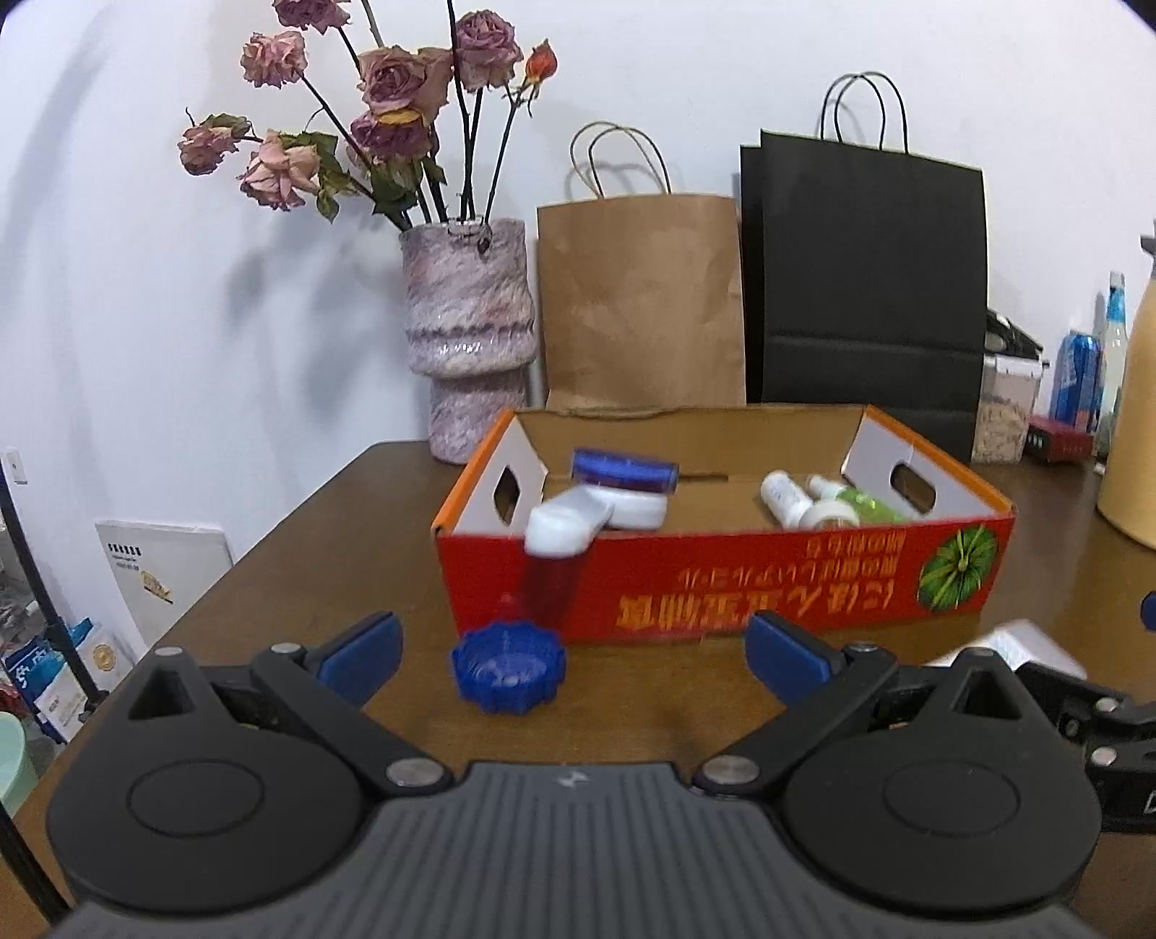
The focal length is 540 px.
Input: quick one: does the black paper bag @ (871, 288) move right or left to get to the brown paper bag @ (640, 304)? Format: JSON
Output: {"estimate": "left"}
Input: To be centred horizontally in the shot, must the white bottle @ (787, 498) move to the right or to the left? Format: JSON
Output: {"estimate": "left"}
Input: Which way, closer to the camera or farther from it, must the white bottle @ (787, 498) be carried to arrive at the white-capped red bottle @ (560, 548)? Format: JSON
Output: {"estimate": "closer"}
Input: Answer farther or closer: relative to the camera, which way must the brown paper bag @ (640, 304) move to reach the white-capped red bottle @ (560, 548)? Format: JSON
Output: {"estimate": "closer"}
